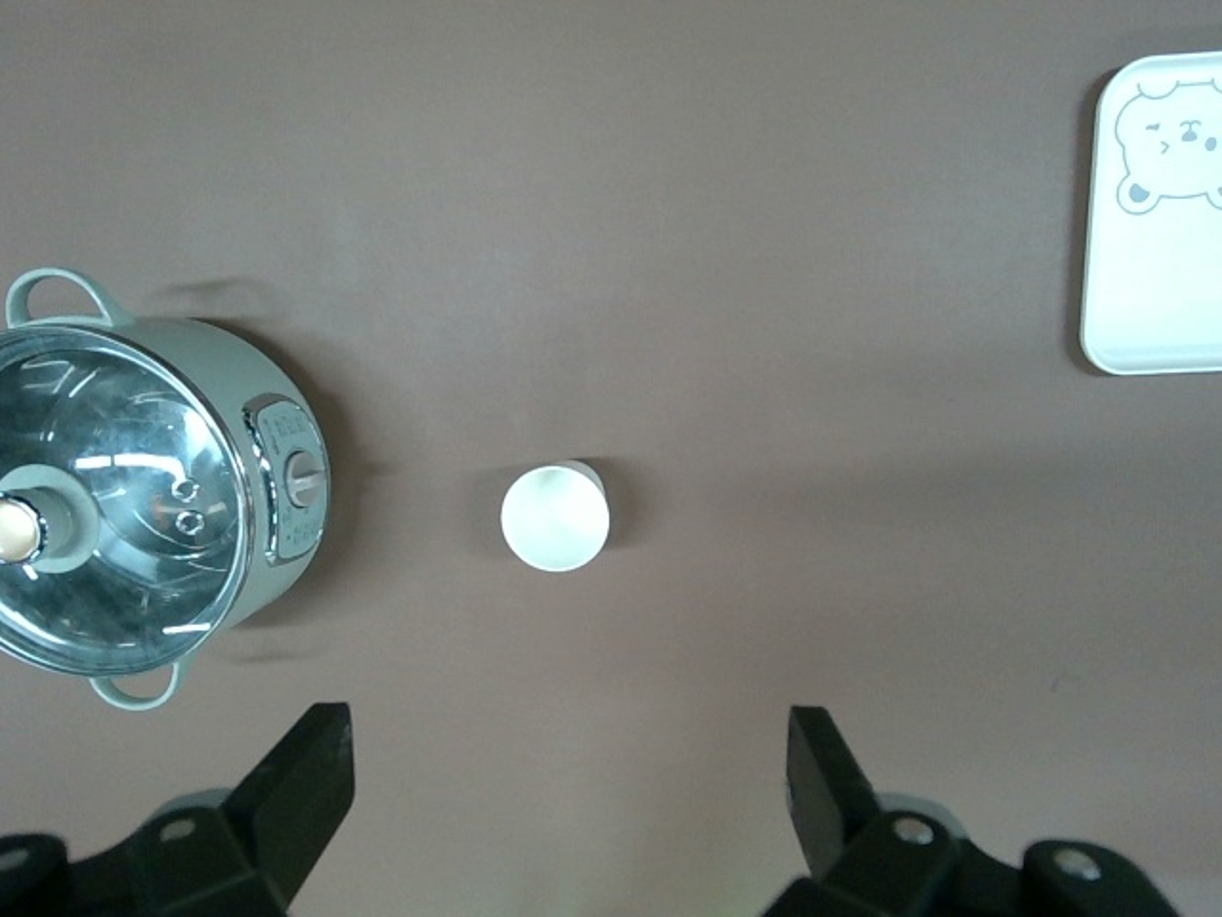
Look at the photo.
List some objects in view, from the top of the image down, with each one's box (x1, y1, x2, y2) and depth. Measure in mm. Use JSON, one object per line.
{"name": "white bear tray", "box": [1083, 52, 1222, 374], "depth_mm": 549}
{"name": "electric cooking pot", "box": [0, 267, 330, 709], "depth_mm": 535}
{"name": "white cylinder", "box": [502, 460, 609, 571], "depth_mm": 522}

